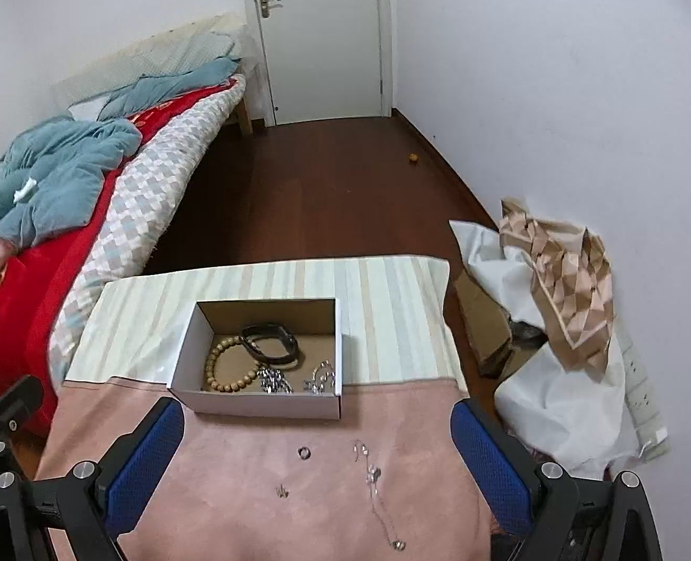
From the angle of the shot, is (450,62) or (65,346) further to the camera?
(450,62)

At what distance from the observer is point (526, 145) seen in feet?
2.84

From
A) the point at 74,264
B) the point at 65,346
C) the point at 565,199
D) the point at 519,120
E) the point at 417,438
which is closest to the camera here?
the point at 417,438

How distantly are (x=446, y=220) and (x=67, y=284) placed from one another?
1.31 meters

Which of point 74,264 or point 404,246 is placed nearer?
point 74,264

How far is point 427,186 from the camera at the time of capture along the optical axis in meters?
1.50

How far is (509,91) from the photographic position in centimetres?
86.0

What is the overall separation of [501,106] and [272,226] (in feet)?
3.33

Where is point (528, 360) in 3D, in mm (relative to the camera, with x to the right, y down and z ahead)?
(445, 181, 678)

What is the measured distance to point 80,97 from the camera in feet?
4.78

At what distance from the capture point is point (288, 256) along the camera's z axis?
1174 millimetres

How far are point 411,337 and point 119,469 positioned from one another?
1.258 feet

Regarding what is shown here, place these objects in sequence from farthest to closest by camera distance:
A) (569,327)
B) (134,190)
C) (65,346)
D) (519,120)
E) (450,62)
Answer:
(450,62) > (519,120) > (134,190) > (569,327) > (65,346)

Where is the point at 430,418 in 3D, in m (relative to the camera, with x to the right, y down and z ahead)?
(0.099, 0.153, 0.334)

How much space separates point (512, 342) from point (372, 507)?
566mm

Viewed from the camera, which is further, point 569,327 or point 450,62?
point 450,62

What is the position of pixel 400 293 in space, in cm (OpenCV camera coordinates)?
(8.0, 1.8, 46.4)

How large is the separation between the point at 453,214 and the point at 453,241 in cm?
19.1

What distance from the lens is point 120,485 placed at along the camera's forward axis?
0.05 meters

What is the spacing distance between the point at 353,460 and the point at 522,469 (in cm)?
28.0

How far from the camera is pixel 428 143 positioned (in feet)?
5.64

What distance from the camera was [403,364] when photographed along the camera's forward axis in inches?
15.11

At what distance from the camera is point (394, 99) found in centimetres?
213.7
